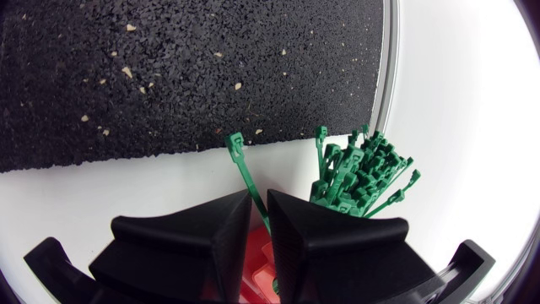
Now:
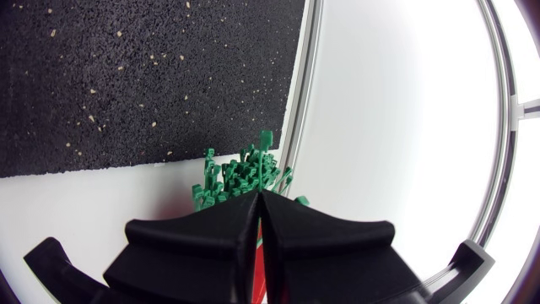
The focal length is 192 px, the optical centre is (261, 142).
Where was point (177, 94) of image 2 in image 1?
[272, 45]
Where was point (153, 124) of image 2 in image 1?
[237, 86]
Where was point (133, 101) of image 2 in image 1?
[205, 47]
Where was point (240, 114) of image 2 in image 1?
[341, 86]
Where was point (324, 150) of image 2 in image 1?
[410, 137]
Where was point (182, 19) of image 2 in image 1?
out of view
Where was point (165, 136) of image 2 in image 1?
[254, 106]
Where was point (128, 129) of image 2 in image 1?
[195, 92]
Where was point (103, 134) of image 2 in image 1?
[149, 99]
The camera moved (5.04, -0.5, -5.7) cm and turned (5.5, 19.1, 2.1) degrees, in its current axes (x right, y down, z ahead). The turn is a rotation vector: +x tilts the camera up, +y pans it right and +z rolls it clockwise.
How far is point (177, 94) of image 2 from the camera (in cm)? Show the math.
Same point in image 1: (272, 45)
Lens distortion: too large to triangulate
Depth by eye ≈ 17.8 cm
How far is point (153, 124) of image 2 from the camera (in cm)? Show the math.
Same point in image 1: (237, 86)
Lens distortion: too large to triangulate
Depth by eye ≈ 16.1 cm
